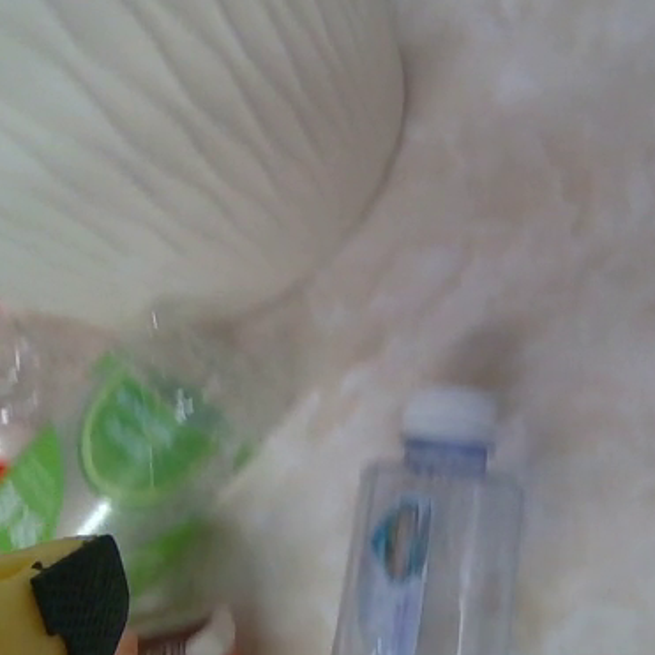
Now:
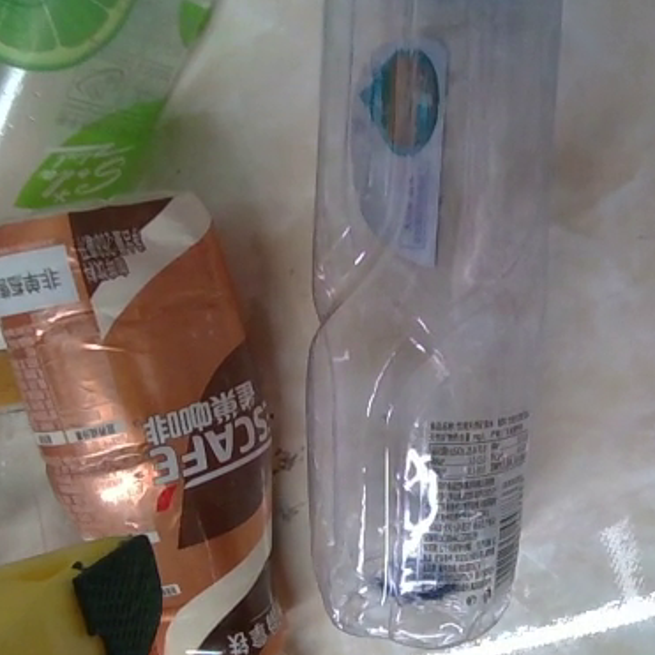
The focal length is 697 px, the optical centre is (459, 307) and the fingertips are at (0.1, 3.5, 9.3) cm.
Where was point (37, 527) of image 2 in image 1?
out of view
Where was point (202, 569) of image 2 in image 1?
out of view
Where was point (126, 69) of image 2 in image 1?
[187, 500]
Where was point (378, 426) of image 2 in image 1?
out of view
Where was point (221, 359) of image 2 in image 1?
out of view
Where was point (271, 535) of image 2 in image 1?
out of view
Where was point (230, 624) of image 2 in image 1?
out of view
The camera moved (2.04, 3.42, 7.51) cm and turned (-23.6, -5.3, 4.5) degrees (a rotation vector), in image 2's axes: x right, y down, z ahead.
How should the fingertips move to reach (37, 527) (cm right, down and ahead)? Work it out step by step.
In image 1: out of view, so can't triangulate
Depth by eye ≈ 24.8 cm
Right of the camera ≈ -15.2 cm
Down from the camera ≈ 7.9 cm
Offset = (right, down, depth) − fingertips = (-15.2, 7.9, 24.8) − (0.1, 3.5, 9.3) = (-15.3, 4.4, 15.5) cm
Would the fingertips close on that exact spot? no
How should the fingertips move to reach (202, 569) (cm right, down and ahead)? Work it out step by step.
In image 1: out of view, so can't triangulate
Depth by eye ≈ 18.3 cm
Right of the camera = (x − centre x) × depth ÷ focal length = (202 − 459) × 18.3 ÷ 697 = -6.7 cm
Down from the camera = (y − centre y) × depth ÷ focal length = (569 − 307) × 18.3 ÷ 697 = 6.9 cm
Offset = (right, down, depth) − fingertips = (-6.7, 6.9, 18.3) − (0.1, 3.5, 9.3) = (-6.8, 3.4, 9.0) cm
Would the fingertips close on that exact spot? no
